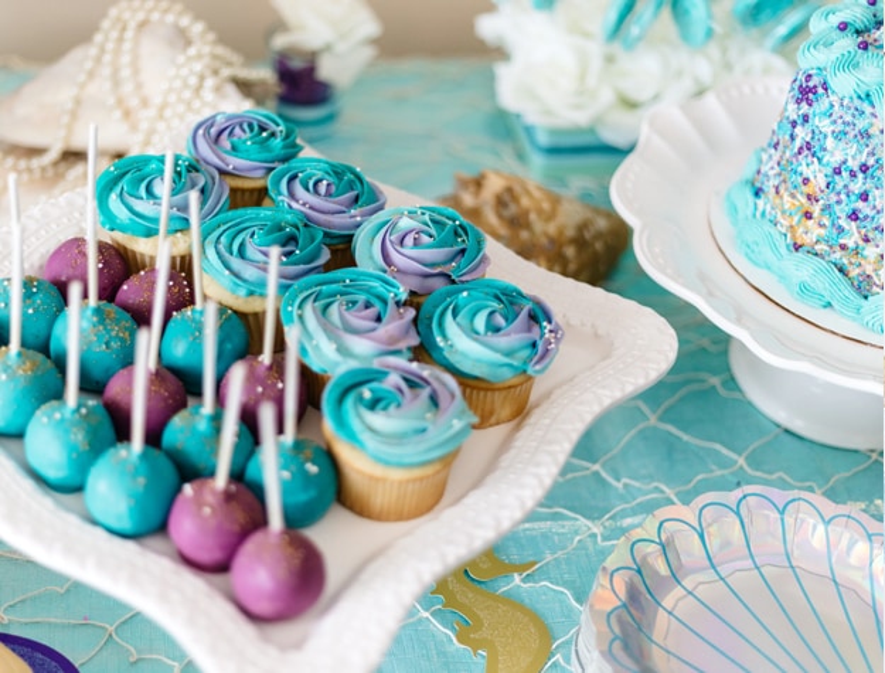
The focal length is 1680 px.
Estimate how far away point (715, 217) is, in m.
0.94
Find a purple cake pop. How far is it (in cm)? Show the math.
Location: (276, 553)
Edges: (268, 403), (279, 618)
Size in pixels = sqrt((279 - 268)^2 + (618 - 403)^2) = 215 px
Real size: about 8.7 cm
Depth = focal length * real size / size in pixels = 1680 * 8.7 / 215 = 68.0 cm
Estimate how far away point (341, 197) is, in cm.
84.2
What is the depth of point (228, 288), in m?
0.79
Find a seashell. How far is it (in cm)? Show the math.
Location: (543, 224)
Edges: (456, 187), (619, 257)
Size in pixels = sqrt((619 - 456)^2 + (257 - 187)^2) = 177 px
Real size: about 10.7 cm
Depth = focal length * real size / size in pixels = 1680 * 10.7 / 177 = 101.6 cm
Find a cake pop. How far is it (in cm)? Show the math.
Location: (98, 312)
Edges: (89, 128), (98, 391)
Size in pixels = sqrt((98 - 89)^2 + (391 - 128)^2) = 263 px
Real size: about 12.1 cm
Depth = focal length * real size / size in pixels = 1680 * 12.1 / 263 = 77.3 cm
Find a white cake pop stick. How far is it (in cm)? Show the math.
Location: (16, 268)
Edges: (13, 173), (16, 352)
Size in pixels = sqrt((16 - 13)^2 + (352 - 173)^2) = 179 px
Real size: about 7.9 cm
Depth = focal length * real size / size in pixels = 1680 * 7.9 / 179 = 74.1 cm
